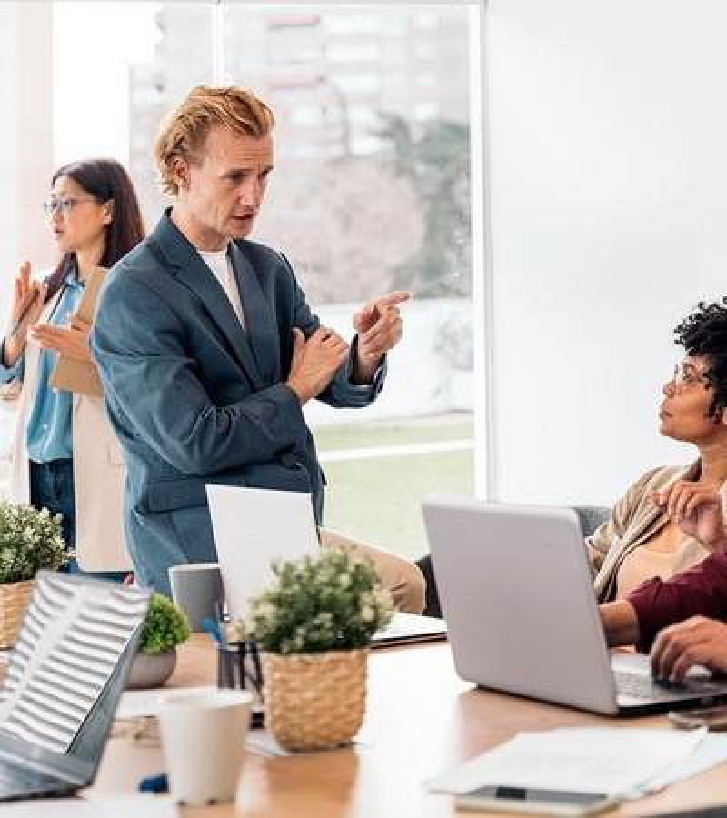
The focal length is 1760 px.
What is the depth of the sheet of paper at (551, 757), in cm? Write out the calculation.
Edges: (431, 790), (704, 731)
Physical span ≈ 32.0 cm
Span in pixels = √((704 - 431)² + (790 - 731)²) = 279 px
Depth = focal length × physical span / span in pixels = 1760 × 32.0 / 279 = 201.9 cm
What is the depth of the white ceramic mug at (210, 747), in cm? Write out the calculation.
Edges: (204, 687), (204, 805)
Physical span ≈ 12.8 cm
Span in pixels = 805 - 687 = 118 px
Depth = focal length × physical span / span in pixels = 1760 × 12.8 / 118 = 190.9 cm
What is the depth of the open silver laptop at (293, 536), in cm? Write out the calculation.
Edges: (224, 609), (443, 622)
Physical span ≈ 34.6 cm
Span in pixels = √((443 - 224)² + (622 - 609)²) = 219 px
Depth = focal length × physical span / span in pixels = 1760 × 34.6 / 219 = 278.1 cm
